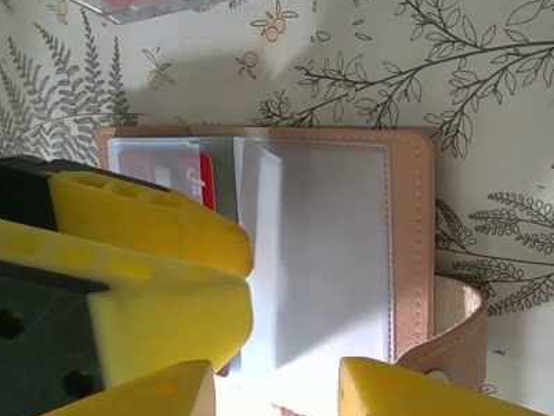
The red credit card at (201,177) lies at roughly 19.5 centimeters from the camera.
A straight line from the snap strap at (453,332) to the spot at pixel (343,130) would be 6.6 centimeters long.
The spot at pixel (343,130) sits 16.1 centimeters from the camera.
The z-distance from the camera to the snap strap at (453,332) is 12.4 centimeters.
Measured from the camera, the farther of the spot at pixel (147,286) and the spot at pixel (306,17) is the spot at pixel (306,17).
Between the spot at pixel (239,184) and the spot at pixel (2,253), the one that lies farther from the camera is the spot at pixel (239,184).
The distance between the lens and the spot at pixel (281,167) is 17.2 centimeters.
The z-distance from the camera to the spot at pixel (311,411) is 18.5 centimeters.
